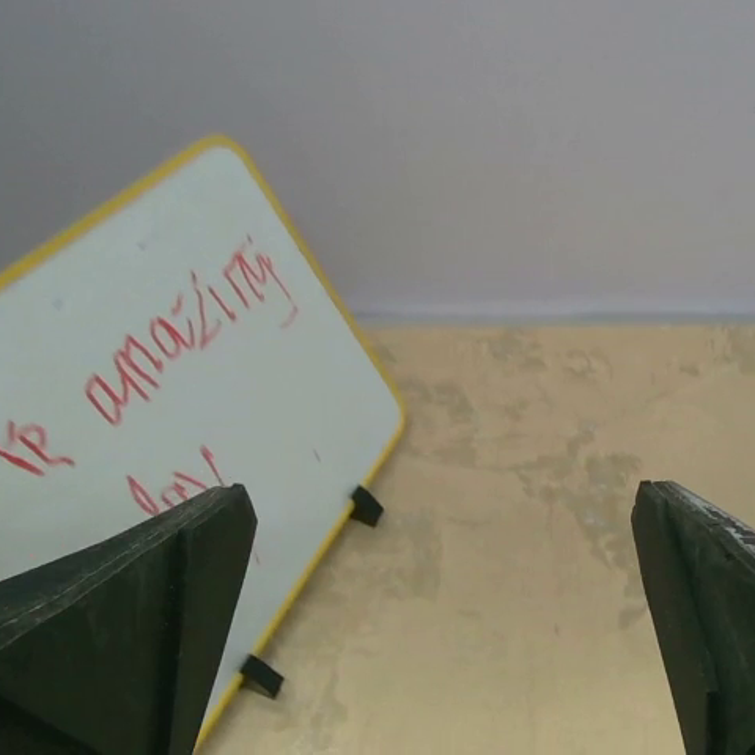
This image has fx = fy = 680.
| sideways move to the whiteboard at (40, 409) | left 8.9 inches |
| depth reading for the whiteboard at (40, 409) | 14.0 inches |
